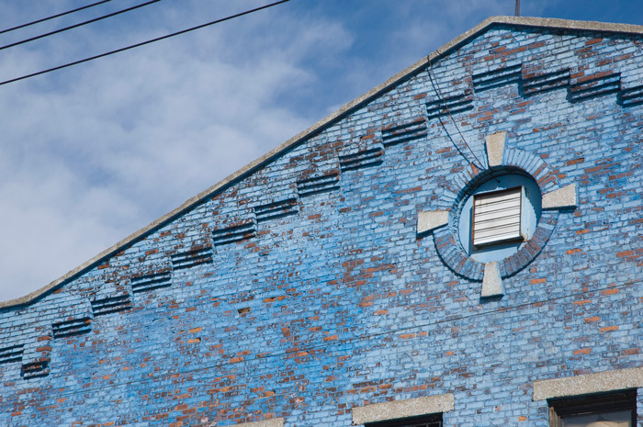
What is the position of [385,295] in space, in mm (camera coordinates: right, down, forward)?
(776, 994, 12641)

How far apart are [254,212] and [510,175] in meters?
3.41

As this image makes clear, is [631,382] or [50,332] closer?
[631,382]

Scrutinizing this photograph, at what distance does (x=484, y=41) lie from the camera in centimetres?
1349

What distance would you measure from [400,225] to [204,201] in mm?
2892

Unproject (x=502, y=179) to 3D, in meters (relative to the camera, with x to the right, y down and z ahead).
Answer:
(2.24, -0.42, 12.84)

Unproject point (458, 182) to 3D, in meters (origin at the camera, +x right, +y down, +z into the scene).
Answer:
(1.71, -0.39, 12.91)

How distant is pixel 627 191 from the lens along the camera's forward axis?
1193 centimetres

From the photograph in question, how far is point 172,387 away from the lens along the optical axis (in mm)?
13211

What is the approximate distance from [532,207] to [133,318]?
5.44 meters

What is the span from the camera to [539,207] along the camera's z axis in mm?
12406

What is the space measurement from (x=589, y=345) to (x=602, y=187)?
1.91 meters

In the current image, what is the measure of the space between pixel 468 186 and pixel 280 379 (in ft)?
10.9

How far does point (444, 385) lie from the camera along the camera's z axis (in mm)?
11875

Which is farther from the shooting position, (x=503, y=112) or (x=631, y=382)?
(x=503, y=112)

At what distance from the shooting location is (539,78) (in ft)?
42.5

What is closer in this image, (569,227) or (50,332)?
(569,227)

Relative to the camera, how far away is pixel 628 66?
1257 cm

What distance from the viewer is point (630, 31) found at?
12.7 m

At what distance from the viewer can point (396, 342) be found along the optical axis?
12320 millimetres

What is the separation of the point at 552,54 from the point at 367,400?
4.87 meters
